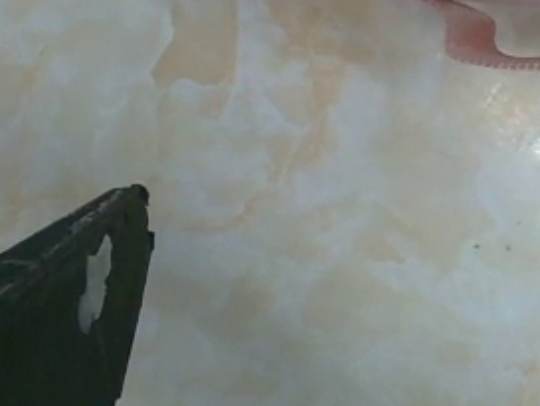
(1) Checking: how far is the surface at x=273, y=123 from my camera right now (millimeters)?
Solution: It's about 319 mm away.
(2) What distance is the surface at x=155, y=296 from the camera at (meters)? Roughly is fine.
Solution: I'd say 0.34 m.
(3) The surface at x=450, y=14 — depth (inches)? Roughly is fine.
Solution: It's 12 in away.
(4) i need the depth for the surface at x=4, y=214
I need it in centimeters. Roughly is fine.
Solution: Depth: 34 cm.
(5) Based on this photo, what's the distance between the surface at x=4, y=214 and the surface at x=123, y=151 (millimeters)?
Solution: Close to 53 mm.
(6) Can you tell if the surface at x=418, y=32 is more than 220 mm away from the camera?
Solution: yes
